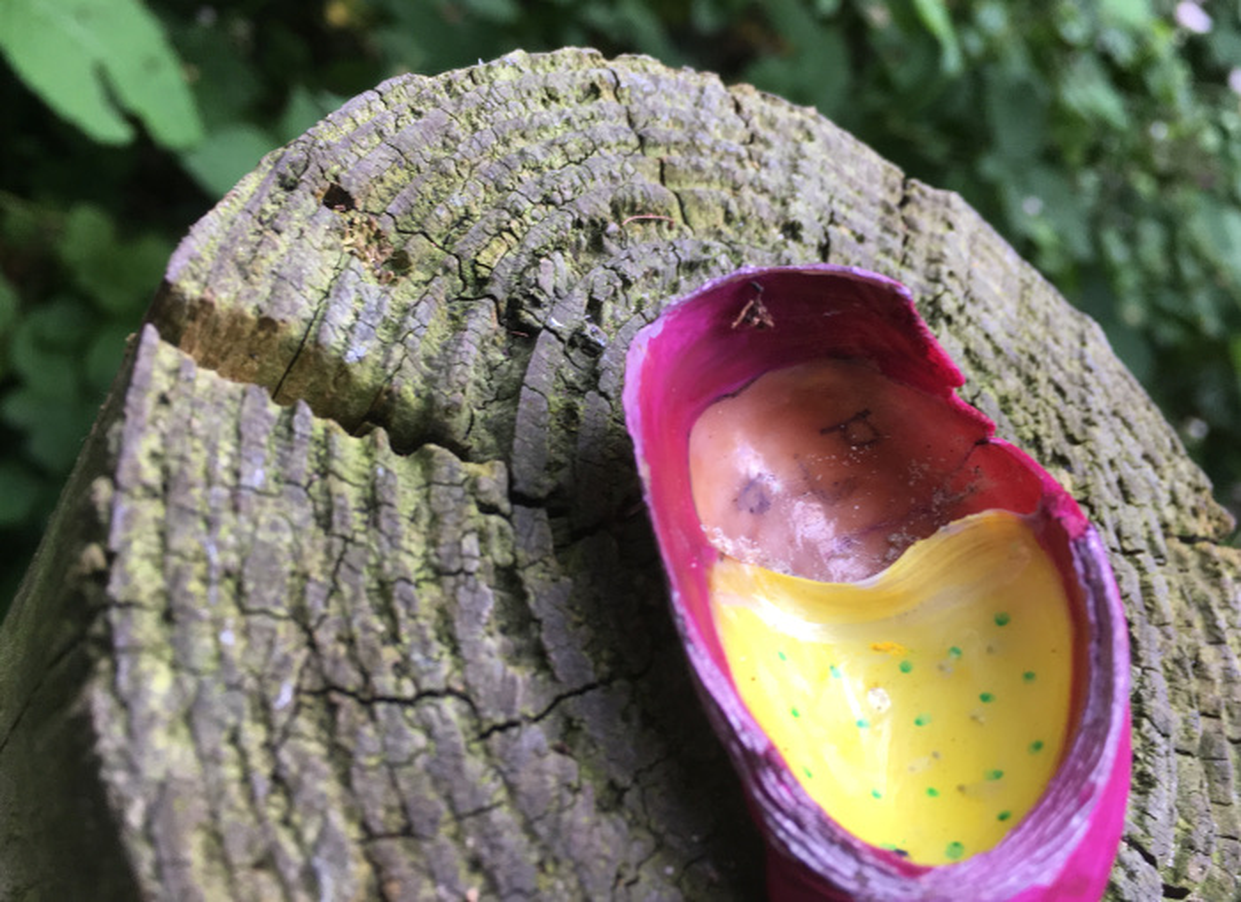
<question>Planning a pinch grasp on the yellow object inside shell at x=912, y=684: how wide is it? Roughly is fine.</question>
<answer>25 mm</answer>
<question>From where this photo was taken, how far away is the yellow object inside shell at x=912, y=684? Roughly is fine.</question>
<answer>95 mm</answer>
<question>gripper aperture needed for the brown blob? Roughly is fine.</question>
<answer>22 mm</answer>
<question>What distance separates the yellow object inside shell at x=912, y=684 from the brown blob at x=832, y=470? Roughly is fine.</question>
<answer>19 mm</answer>
<question>i need the depth for the brown blob
Roughly is fine.</question>
<answer>106 mm</answer>
